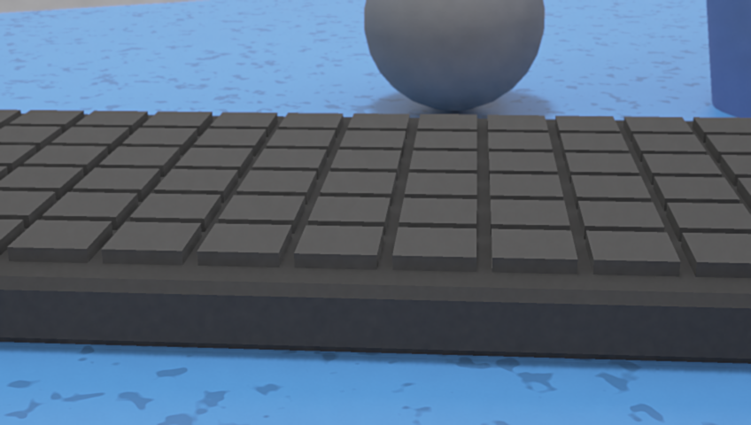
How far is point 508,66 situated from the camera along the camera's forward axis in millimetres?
368

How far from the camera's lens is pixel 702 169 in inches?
10.46

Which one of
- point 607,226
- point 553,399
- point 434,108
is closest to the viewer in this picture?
point 553,399

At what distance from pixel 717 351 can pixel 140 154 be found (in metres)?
0.150

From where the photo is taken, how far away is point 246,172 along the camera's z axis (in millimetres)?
278

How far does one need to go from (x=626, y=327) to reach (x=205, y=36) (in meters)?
0.369

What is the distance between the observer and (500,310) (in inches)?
8.13

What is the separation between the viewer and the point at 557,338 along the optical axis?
8.16 inches

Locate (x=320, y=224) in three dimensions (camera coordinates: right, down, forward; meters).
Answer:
(-0.012, 0.002, 0.234)

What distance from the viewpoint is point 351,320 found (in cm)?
21.0

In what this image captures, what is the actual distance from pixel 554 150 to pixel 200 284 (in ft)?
0.386

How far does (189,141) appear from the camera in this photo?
29.9 cm

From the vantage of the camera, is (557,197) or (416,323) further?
(557,197)

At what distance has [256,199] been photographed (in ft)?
0.813

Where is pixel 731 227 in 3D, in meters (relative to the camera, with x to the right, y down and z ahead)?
(0.072, 0.003, 0.228)

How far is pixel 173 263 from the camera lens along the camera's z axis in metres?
0.219

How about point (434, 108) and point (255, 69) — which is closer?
point (434, 108)

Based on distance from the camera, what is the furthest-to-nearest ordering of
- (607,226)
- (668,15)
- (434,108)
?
(668,15) > (434,108) > (607,226)

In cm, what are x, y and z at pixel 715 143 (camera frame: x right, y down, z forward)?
(8.7, -1.8, 28.7)

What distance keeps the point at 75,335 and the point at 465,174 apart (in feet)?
0.320

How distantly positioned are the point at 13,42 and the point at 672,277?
0.400m

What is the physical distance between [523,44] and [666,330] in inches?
7.06

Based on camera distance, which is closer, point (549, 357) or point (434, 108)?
point (549, 357)
